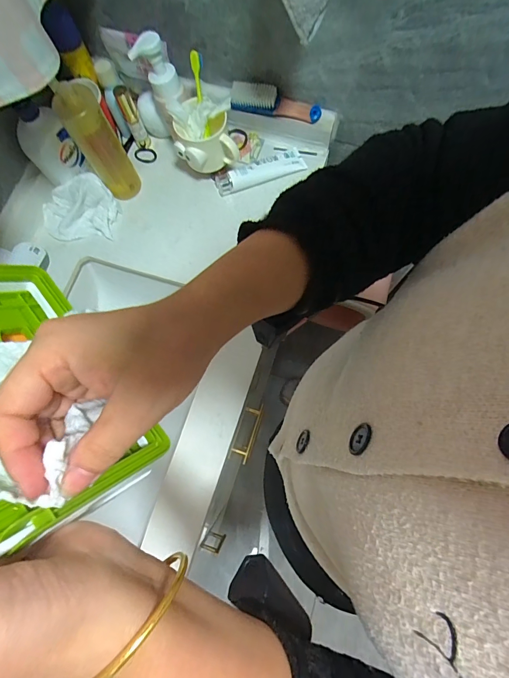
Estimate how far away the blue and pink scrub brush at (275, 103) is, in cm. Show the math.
Edge pixels: (230, 93), (321, 109)
Physical size parallel to the image plane ≈ 16.5 cm
Size in pixels = √((321 - 230)² + (109 - 93)²) = 92 px
Focal length ≈ 350 px
Distance from the camera = focal length × physical size / size in pixels = 350 × 16.5 / 92 = 62.8 cm
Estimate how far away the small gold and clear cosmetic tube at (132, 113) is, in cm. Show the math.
Edge pixels: (118, 85), (147, 149)
Physical size parallel to the image plane ≈ 13.0 cm
Size in pixels = √((147 - 118)² + (149 - 85)²) = 70 px
Distance from the camera = focal length × physical size / size in pixels = 350 × 13.0 / 70 = 65.0 cm
